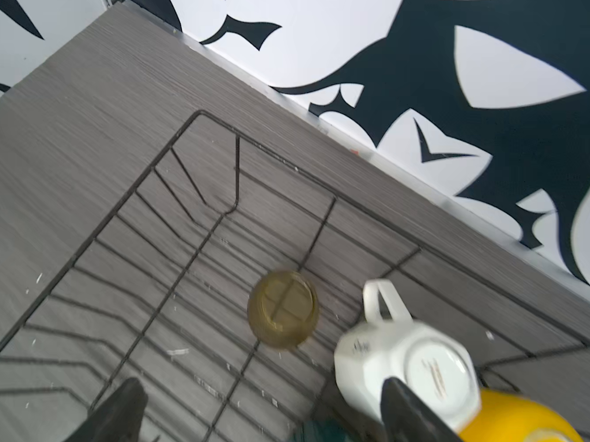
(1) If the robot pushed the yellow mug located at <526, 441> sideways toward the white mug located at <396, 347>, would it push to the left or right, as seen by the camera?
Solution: left
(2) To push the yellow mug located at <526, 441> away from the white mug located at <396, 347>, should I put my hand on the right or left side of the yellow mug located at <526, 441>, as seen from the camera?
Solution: left
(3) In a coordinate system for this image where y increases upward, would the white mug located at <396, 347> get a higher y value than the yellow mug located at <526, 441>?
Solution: yes
